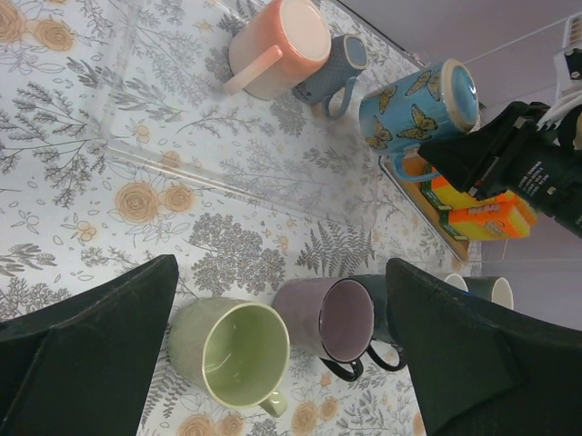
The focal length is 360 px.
Query: How far must the arm move sideways so the gripper is aligned with the blue butterfly mug located at (x=414, y=104)? Answer in centimeters. Roughly is fine. Leave out the unit. Use signs: + is right.
Result: 14
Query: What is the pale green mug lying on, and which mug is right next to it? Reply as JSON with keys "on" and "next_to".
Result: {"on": "floral cloth", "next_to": "purple mug"}
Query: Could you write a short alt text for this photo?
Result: Colorful mugs lie on their sides on a flower-patterned cloth, seen from a wrist-mounted camera.
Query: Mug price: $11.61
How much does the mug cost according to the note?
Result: $11.61
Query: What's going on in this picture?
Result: A black robotic gripper is at a mug with butterflies on it, while other mugs and a clear tray sit on a patterned cloth.
